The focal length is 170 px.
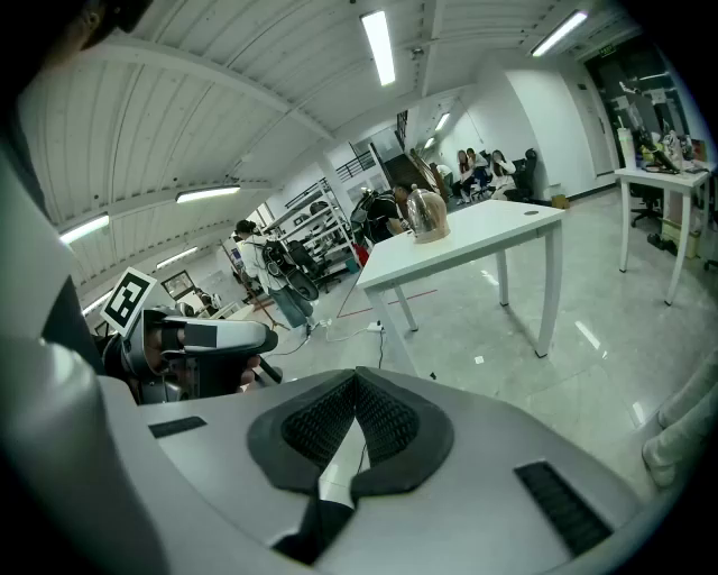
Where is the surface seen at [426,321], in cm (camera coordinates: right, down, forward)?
(60.7, 31.8, 138.8)

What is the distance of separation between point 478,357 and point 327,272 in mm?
3439

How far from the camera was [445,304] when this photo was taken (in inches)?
56.66

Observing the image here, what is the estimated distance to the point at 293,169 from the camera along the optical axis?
11.362 feet

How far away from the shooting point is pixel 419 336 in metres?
1.29

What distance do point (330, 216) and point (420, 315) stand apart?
310.2cm

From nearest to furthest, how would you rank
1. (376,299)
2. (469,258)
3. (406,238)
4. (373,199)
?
1. (469,258)
2. (376,299)
3. (406,238)
4. (373,199)

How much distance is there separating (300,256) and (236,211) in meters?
3.23

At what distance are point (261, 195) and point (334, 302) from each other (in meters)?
3.68

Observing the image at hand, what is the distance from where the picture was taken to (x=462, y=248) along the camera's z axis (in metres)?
0.49

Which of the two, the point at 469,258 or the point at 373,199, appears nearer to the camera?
the point at 469,258

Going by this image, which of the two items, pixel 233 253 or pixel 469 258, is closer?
pixel 469 258

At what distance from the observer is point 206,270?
4.87 meters

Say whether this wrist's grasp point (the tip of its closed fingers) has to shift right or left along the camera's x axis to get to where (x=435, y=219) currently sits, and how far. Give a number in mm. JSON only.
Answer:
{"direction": "right", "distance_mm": 322}

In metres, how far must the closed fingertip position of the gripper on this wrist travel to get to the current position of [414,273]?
0.54

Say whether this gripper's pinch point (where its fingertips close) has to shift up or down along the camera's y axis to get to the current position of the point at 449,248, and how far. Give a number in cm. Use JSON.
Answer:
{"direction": "up", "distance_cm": 17.4}

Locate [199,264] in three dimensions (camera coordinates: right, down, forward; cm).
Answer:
(-548.4, -71.2, 465.8)

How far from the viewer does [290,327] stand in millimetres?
2742

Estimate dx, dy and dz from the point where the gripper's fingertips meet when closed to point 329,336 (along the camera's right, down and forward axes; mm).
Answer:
(-307, 540, 1792)

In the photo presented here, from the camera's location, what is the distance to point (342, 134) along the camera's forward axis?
2914 mm

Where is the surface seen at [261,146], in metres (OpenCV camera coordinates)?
(-1.656, -2.426, 2.262)

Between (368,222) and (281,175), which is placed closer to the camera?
(368,222)

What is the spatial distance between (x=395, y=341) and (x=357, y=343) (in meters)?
0.87

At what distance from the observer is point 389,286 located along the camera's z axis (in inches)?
25.46

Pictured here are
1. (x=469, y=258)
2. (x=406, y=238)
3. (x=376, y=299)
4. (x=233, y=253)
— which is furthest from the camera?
(x=233, y=253)

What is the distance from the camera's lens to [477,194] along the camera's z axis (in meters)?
3.23

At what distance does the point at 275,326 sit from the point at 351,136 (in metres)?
4.04
